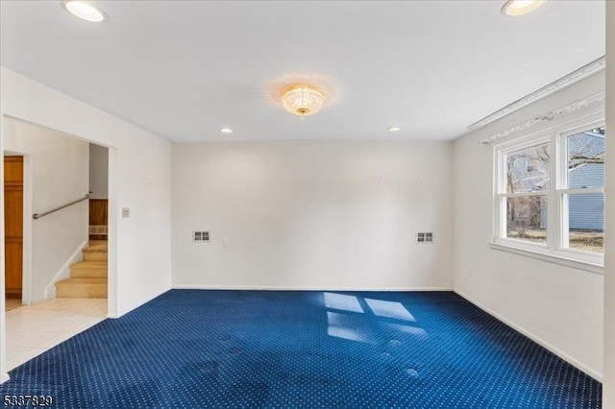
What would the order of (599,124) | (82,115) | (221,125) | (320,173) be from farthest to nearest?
(320,173) → (221,125) → (82,115) → (599,124)

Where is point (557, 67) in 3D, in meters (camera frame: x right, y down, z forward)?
(1.89, -1.04, 2.12)

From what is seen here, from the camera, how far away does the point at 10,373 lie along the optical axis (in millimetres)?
2230

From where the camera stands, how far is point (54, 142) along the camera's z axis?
4.16m

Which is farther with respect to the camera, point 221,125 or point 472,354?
point 221,125

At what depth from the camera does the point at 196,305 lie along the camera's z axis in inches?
150

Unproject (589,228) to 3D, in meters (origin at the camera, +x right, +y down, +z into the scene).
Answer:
(2.40, 0.20, 2.39)

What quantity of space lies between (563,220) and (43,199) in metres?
6.33

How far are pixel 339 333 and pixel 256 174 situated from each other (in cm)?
272

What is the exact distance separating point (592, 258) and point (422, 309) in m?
1.85

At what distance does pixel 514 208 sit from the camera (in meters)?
3.29

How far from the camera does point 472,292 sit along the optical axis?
393 centimetres

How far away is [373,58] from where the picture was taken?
6.54 ft

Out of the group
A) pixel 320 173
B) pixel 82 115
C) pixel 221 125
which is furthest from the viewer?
pixel 320 173

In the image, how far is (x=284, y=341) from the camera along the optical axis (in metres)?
2.80

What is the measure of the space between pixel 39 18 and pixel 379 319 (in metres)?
3.82

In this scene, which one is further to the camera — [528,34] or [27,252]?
[27,252]

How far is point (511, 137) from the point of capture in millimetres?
3156

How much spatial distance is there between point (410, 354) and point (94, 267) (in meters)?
4.57

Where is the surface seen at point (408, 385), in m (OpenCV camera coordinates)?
(0.77, 1.38, 2.13)

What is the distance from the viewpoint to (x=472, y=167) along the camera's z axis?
3902 millimetres

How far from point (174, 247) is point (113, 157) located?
69.1 inches

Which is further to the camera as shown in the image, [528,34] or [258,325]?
[258,325]
